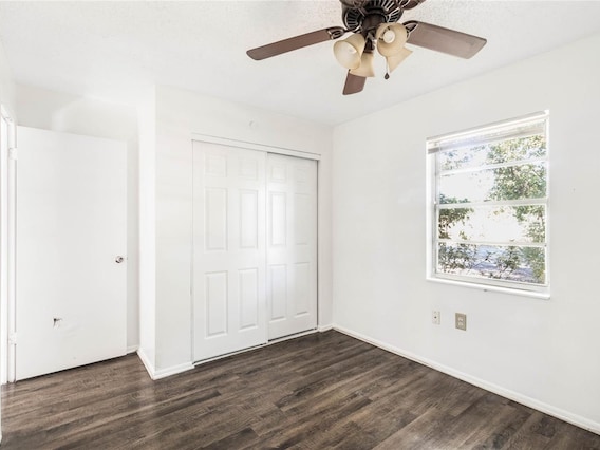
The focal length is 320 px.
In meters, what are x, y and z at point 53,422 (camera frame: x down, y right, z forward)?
(1.24, -1.55, 2.08)

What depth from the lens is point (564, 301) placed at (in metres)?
1.98

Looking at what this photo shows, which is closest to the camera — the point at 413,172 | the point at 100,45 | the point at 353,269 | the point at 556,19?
the point at 556,19

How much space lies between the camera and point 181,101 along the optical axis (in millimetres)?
2768

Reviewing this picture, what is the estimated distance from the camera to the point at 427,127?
2765 millimetres

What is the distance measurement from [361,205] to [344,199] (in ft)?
0.91

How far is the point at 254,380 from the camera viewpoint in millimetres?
2564

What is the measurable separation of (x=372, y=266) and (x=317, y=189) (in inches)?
43.3

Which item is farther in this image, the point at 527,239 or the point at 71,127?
the point at 71,127

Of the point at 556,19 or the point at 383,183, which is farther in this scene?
the point at 383,183

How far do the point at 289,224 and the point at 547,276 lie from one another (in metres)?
2.32

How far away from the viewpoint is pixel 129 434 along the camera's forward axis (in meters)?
1.93

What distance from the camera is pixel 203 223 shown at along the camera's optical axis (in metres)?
2.92

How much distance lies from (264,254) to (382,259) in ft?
3.96

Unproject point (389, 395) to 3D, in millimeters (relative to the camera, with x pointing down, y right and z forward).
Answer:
(1245, 655, 2299)

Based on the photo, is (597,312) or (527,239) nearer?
(597,312)

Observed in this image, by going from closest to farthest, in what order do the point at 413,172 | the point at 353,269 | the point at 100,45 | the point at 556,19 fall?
the point at 556,19 → the point at 100,45 → the point at 413,172 → the point at 353,269

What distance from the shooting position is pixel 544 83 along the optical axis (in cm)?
207

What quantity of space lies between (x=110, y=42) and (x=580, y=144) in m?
3.04

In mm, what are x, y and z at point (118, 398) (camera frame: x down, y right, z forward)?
(1238, -1286, 2329)

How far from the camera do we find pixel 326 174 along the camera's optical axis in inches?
147

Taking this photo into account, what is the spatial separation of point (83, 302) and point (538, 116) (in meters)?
3.88

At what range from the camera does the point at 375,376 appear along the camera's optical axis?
259 cm
